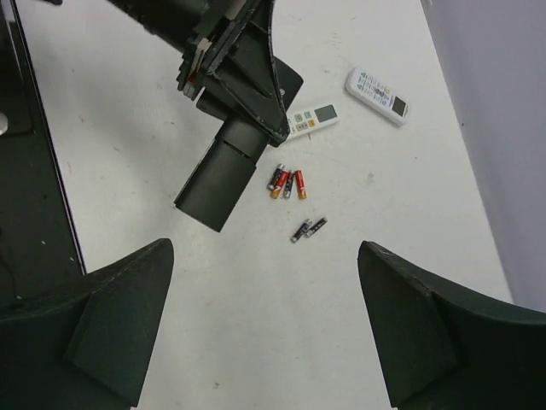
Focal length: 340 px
(1) Right or left: which way to slide the gripper toward the small white remote at (x=310, y=120)?
(A) left
(B) right
Solution: (B)
(2) What distance along the pointing axis separates the jaws from the small white remote at (x=310, y=120)?
(A) 5.3 in
(B) 13.6 in
(C) 8.5 in
(D) 21.8 in
Solution: (B)
